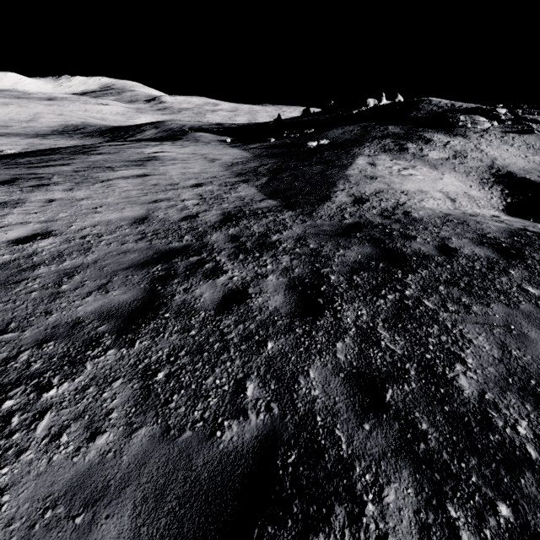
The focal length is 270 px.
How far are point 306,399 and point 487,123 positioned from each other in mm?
30471

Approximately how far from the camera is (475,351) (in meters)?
2.74

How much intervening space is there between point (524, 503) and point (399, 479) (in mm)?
704

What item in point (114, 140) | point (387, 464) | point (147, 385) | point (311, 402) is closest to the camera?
point (387, 464)

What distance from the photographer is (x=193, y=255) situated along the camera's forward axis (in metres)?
4.95

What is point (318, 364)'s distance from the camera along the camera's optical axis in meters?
2.62

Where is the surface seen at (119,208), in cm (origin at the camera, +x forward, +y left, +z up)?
(739, 412, 167)

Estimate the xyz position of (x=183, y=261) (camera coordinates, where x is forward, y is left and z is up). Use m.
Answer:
(4.73, 1.51, 0.16)

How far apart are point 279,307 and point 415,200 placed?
288 inches

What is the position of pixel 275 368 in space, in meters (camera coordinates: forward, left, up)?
(2.59, -0.05, -0.94)

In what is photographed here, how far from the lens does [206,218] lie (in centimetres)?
700

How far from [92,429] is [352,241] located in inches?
195

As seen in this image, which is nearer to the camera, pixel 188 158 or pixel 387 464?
pixel 387 464

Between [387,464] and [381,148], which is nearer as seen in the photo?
[387,464]

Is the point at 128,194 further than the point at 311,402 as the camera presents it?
Yes

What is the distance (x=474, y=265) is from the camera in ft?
14.7

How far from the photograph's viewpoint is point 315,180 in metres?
10.7

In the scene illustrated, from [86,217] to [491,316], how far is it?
821 centimetres

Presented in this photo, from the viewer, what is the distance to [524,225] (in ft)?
24.0

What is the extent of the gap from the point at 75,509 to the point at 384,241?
560 cm

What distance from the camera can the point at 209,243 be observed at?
546 cm

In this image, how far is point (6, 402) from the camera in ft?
7.45

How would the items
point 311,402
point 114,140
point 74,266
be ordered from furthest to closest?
point 114,140
point 74,266
point 311,402
